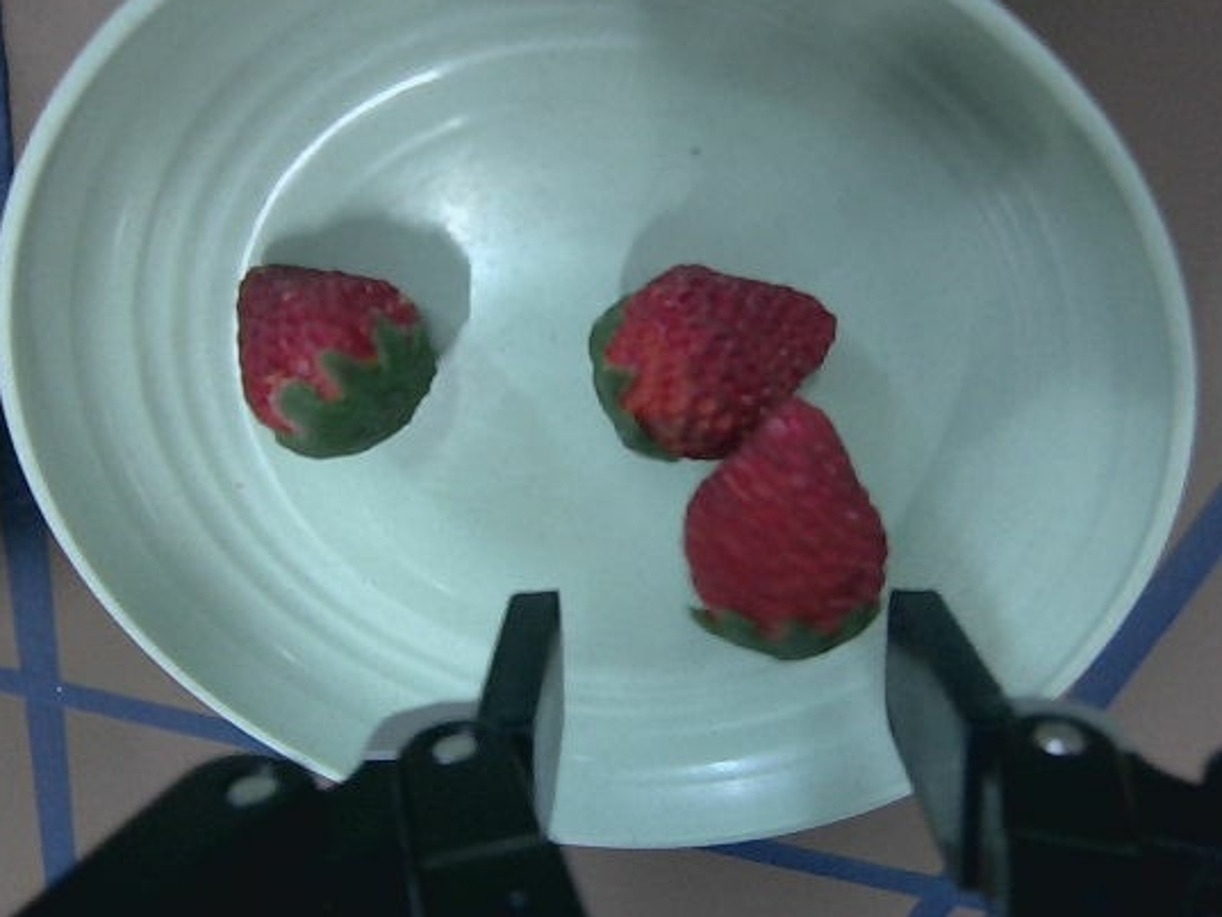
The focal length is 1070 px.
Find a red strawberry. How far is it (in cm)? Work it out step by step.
Location: (337, 358)
Edge pixels: (240, 361), (435, 361)
Size in pixels = 435 − 240 = 195 px
Actual size ≈ 3.1 cm
Distance from the camera = focal length × actual size / size in pixels = 1070 × 3.1 / 195 = 17.0 cm
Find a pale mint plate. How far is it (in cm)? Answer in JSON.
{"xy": [508, 83], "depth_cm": 16.1}
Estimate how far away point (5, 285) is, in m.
0.166
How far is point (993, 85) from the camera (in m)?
0.143
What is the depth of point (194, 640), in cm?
21.2
